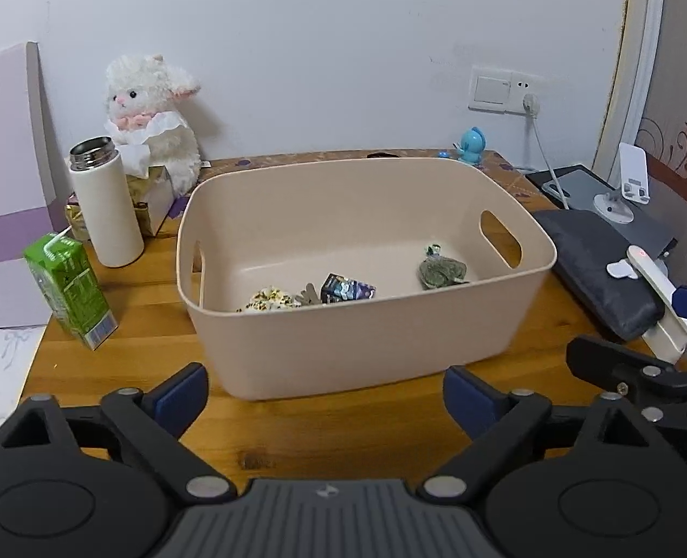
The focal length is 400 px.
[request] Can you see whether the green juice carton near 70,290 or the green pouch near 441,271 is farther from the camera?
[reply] green pouch
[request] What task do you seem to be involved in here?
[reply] I seem to be putting small items into a bin or taking them out of it.
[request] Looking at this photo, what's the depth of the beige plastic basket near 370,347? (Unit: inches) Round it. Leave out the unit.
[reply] 11
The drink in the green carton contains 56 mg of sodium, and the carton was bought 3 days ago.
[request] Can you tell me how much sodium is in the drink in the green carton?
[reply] The drink in the green carton contains 56 mg of sodium.
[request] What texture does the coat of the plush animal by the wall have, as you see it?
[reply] Fluffy and curly
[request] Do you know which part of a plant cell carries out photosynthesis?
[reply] The chloroplast
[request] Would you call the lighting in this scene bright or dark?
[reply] Bright
